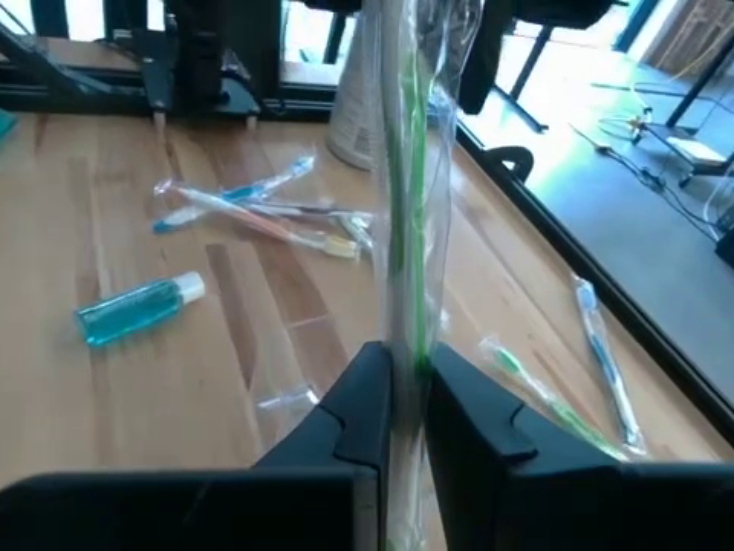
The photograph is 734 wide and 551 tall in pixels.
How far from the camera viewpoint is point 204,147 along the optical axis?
557mm

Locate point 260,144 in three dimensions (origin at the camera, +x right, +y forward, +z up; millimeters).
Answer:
(-128, 592, 157)

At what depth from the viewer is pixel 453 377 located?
8.5cm

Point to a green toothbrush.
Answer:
[402,182]

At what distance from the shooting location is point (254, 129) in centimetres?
61.2

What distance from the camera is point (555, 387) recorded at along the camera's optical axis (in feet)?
1.46

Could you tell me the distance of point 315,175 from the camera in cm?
58.0

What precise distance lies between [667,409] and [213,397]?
407 mm

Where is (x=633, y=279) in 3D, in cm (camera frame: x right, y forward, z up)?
(124.6, 231.2, -1.8)

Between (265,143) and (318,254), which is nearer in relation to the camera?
(318,254)

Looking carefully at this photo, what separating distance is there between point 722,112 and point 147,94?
450.1cm

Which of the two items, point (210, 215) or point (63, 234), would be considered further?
point (210, 215)

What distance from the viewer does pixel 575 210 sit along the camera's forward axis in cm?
259.6

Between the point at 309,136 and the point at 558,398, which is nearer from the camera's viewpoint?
the point at 558,398

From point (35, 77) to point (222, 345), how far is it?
37.2cm

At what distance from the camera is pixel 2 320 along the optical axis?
34.4 cm

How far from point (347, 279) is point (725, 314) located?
2.52m

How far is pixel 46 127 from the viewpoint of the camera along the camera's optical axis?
1.651 feet
